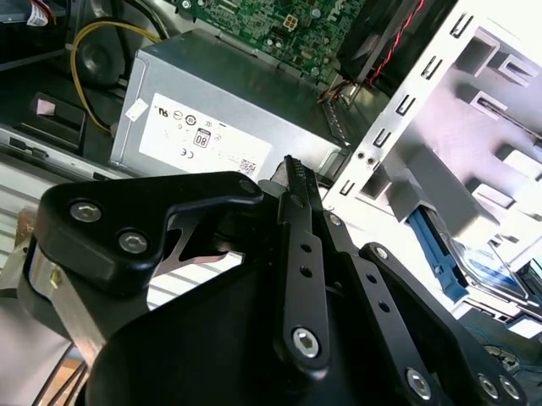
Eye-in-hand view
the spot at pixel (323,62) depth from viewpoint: 31 centimetres
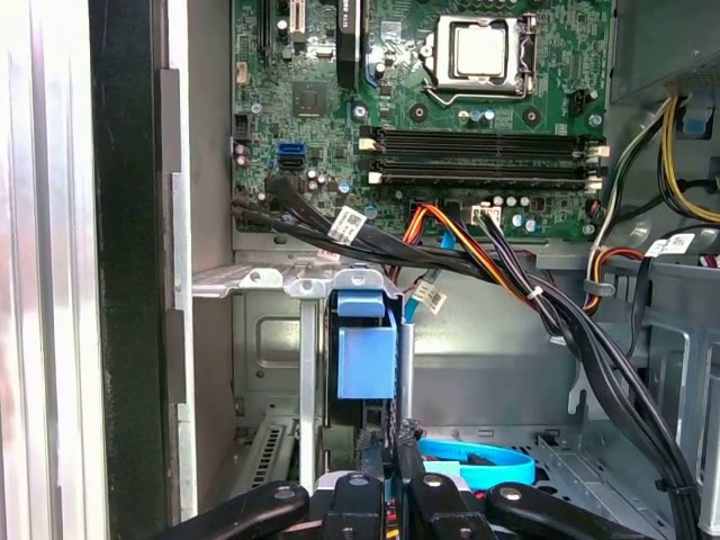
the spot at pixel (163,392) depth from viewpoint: 14 centimetres
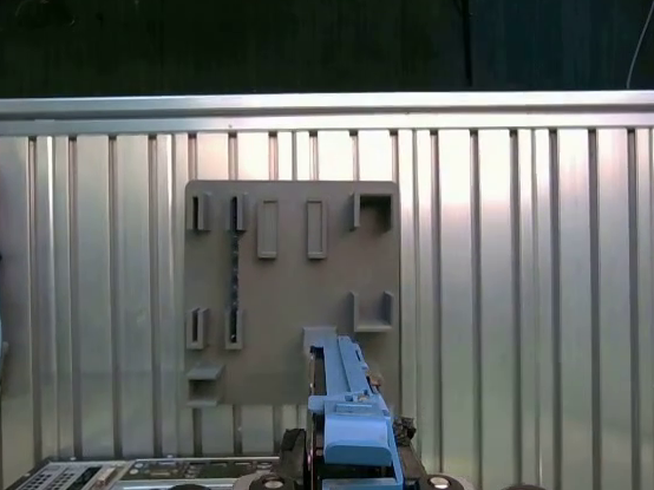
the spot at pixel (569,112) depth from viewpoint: 47 centimetres
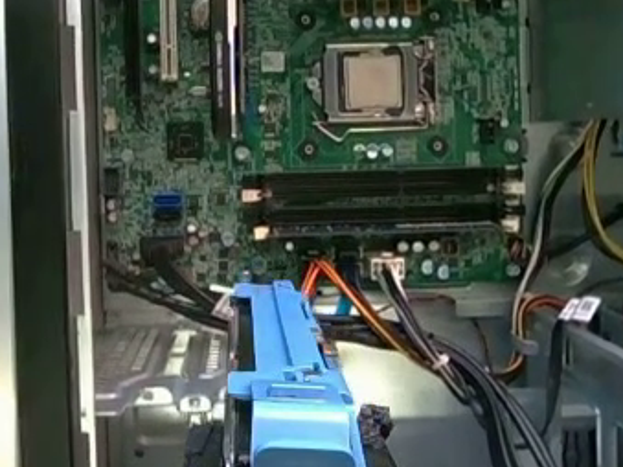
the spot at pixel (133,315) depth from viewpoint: 43 centimetres
